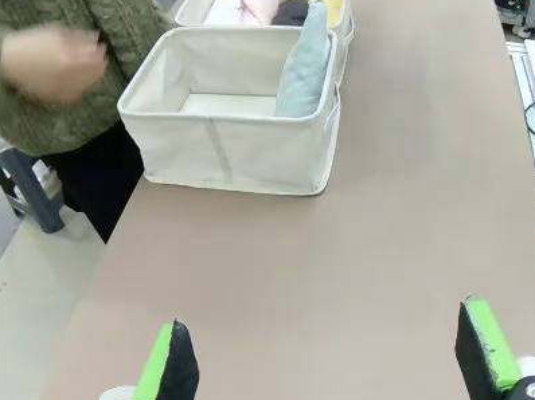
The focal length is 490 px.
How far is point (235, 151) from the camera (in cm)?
63.7
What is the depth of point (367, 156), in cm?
71.7
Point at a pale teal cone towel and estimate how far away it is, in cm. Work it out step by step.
Position in the image: (304, 63)
Edges: (288, 55), (327, 65)
Size in the image = √((327 - 288)² + (65 - 55)²) = 40 px
True size ≈ 5.5 cm
Depth = focal length × true size / size in the image = 490 × 5.5 / 40 = 67.4 cm
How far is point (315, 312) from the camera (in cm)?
56.3
